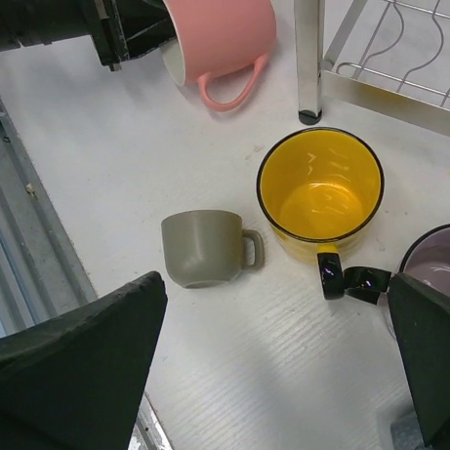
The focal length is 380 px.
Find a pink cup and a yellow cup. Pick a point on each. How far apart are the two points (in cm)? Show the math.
Pink cup: at (225, 35), depth: about 34.3 cm
Yellow cup: at (321, 175), depth: about 33.6 cm
Difference across the image: about 15.5 cm
Depth difference = 34.3 - 33.6 = 0.7 cm
Distance = sqrt(difference across the image^2 + depth difference^2) = sqrt(15.5^2 + 0.7^2) = 15.5 cm
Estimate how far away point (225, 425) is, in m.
0.303
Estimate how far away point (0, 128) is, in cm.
42.8
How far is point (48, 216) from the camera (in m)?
0.385
